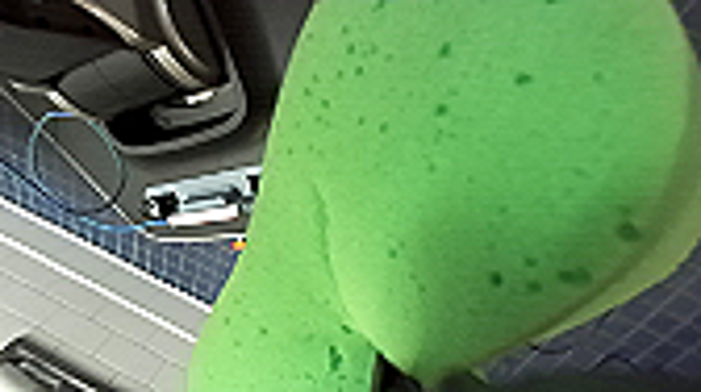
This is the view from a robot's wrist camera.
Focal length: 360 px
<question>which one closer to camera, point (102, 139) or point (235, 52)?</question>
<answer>point (235, 52)</answer>
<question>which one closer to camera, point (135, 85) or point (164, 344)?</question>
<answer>point (135, 85)</answer>
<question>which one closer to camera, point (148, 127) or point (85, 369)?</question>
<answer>point (148, 127)</answer>
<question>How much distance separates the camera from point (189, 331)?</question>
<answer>101.9 cm</answer>
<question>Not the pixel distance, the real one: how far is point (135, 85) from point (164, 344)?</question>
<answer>85.9 cm</answer>
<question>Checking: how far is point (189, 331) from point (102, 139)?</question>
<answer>70.0 cm</answer>
